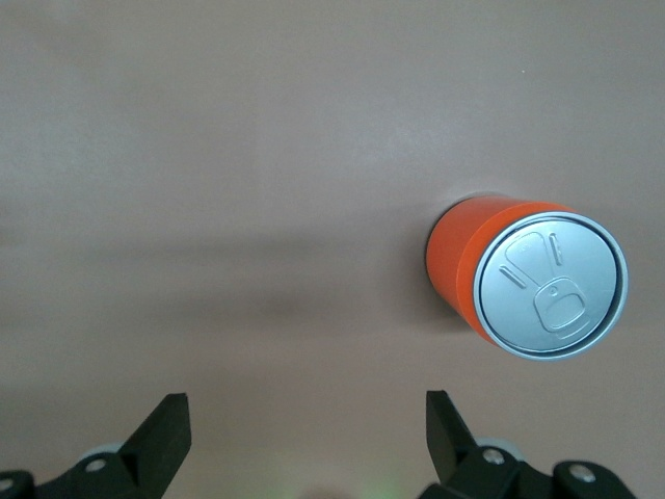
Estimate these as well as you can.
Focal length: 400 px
Q1. longest dimension the can near <532, 272>
A1. 25.1 centimetres

Q2. is the can near <532, 272> thinner than 7.2 centimetres across
A2. no

Q3. Please report the distance between the lens and the can near <532, 272>.
A3. 42.7 centimetres

